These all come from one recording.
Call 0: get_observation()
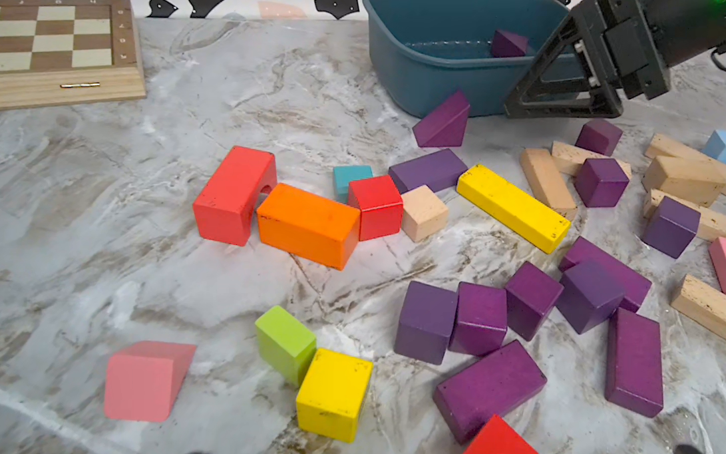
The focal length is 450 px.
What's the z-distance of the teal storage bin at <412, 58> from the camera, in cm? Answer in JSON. {"answer_cm": 36.3}
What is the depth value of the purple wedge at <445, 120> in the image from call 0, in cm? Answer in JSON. {"answer_cm": 37.5}
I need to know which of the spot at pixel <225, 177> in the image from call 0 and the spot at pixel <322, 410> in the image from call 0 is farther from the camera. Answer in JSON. {"answer": "spot at pixel <225, 177> in the image from call 0"}
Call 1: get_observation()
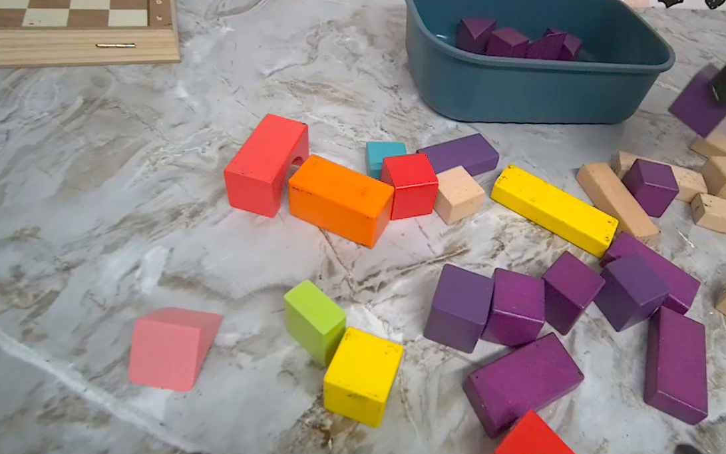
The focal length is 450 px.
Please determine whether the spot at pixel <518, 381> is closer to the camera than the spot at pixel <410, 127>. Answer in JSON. {"answer": true}
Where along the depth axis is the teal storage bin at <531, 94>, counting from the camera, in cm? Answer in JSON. {"answer_cm": 35.4}
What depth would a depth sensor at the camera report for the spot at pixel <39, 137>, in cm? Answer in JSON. {"answer_cm": 31.9}
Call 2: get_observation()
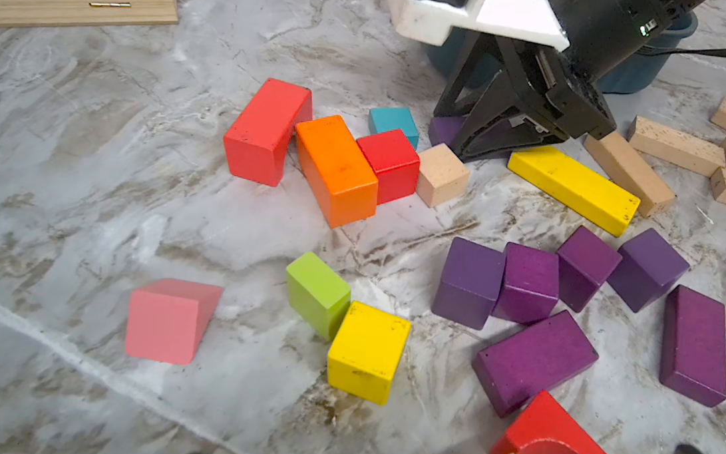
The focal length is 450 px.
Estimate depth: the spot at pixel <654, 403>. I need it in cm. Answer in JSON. {"answer_cm": 21.3}
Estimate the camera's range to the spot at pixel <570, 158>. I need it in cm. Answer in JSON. {"answer_cm": 29.8}
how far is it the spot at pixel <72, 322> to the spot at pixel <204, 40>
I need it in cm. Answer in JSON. {"answer_cm": 22.6}
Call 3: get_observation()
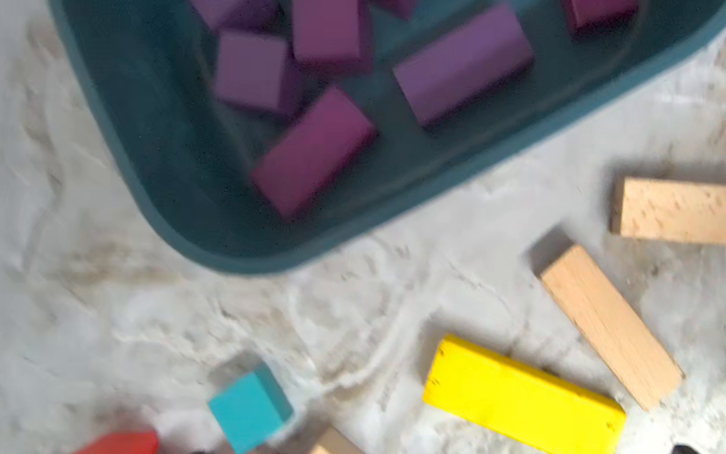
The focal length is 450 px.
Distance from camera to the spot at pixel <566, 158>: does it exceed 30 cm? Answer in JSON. {"answer": false}
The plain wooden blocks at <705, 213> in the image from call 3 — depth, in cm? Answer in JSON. {"answer_cm": 18.0}
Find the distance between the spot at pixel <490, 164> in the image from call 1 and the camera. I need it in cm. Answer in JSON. {"answer_cm": 33.0}
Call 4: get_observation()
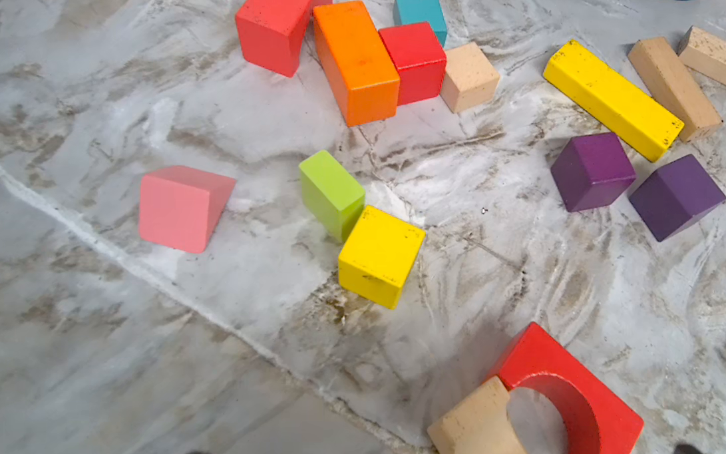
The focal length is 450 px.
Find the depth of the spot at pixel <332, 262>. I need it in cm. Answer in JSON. {"answer_cm": 21.9}
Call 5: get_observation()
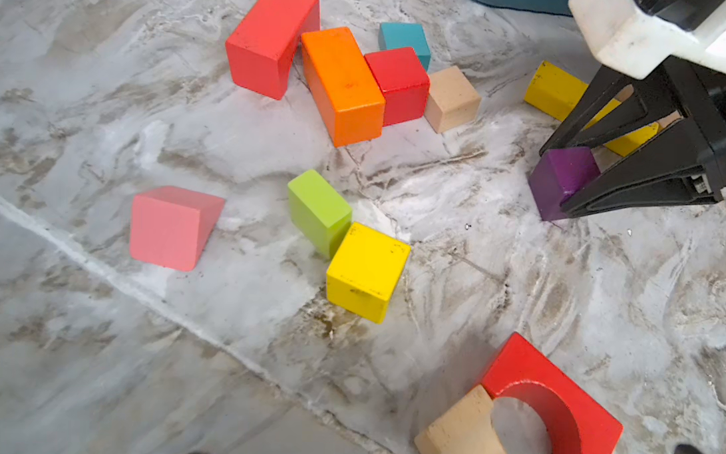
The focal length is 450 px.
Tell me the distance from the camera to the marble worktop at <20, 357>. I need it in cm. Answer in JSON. {"answer_cm": 20.6}
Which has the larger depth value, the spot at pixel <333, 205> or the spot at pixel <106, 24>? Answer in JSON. {"answer": "spot at pixel <106, 24>"}
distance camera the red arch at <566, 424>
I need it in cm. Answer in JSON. {"answer_cm": 17.9}
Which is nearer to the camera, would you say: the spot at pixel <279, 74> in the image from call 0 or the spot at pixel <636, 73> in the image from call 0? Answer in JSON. {"answer": "spot at pixel <636, 73> in the image from call 0"}
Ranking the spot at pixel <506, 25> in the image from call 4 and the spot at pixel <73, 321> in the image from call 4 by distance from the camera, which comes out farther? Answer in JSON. {"answer": "spot at pixel <506, 25> in the image from call 4"}
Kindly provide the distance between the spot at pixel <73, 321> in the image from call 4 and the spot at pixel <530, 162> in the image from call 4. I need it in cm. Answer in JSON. {"answer_cm": 22.7}
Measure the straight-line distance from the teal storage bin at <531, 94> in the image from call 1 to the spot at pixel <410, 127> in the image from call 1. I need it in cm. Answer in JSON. {"answer_cm": 10.5}
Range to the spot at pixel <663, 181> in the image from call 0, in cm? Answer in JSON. {"answer_cm": 35.0}
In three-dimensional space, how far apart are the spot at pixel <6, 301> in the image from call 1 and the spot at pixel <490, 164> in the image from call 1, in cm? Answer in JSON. {"answer_cm": 28.6}
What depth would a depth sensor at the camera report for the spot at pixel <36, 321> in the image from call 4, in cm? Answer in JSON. {"answer_cm": 20.6}
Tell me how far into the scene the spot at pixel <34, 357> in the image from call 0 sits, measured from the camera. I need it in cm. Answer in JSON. {"answer_cm": 25.3}
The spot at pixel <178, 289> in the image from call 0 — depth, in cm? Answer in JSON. {"answer_cm": 28.1}
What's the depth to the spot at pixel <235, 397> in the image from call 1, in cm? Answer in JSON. {"answer_cm": 22.2}
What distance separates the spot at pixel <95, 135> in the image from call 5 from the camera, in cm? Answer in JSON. {"answer_cm": 25.8}
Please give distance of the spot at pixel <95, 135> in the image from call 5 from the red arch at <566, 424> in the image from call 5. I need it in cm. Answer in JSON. {"answer_cm": 26.3}
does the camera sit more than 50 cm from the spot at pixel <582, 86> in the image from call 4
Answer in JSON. {"answer": false}
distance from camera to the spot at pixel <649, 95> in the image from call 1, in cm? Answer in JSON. {"answer_cm": 43.2}
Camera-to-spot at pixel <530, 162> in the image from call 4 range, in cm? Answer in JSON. {"answer_cm": 24.9}
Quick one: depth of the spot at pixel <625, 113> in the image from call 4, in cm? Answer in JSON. {"answer_cm": 25.1}
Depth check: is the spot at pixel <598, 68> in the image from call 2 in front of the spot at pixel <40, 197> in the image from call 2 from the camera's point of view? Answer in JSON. {"answer": true}
